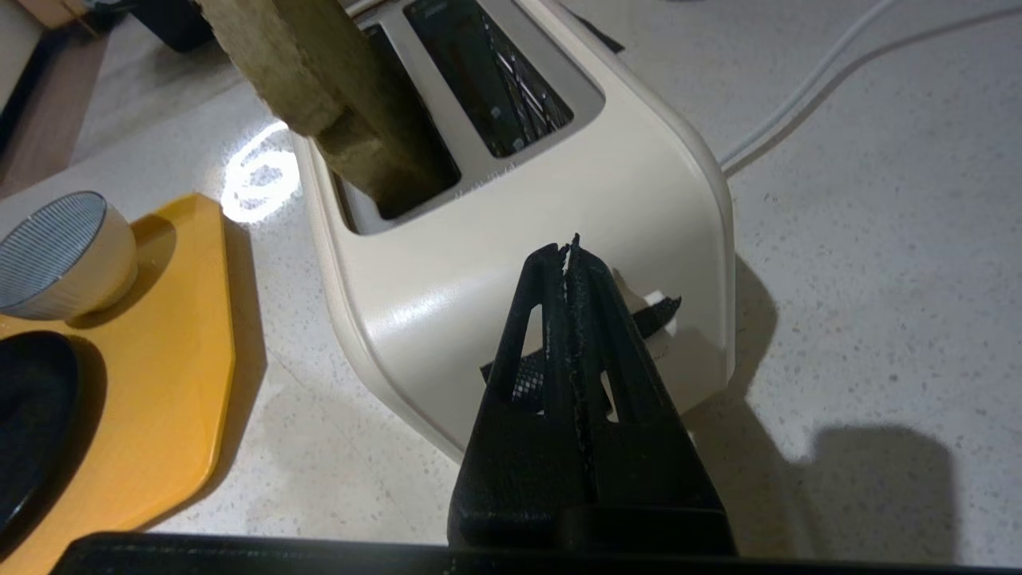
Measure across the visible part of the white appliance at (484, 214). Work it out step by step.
Real span ≈ 12.7 cm
Edge pixels: (318, 250), (718, 165)
Apparent span = √((718 - 318)² + (250 - 165)²) = 409 px
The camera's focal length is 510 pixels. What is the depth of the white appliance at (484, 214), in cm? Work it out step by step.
Depth = focal length · real span / apparent span = 510 · 12.7 / 409 = 15.8 cm
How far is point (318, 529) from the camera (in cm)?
29.2
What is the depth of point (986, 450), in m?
0.224
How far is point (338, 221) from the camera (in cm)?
17.0
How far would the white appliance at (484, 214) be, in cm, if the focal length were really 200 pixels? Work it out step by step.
Depth = focal length · real span / apparent span = 200 · 12.7 / 409 = 6.2 cm
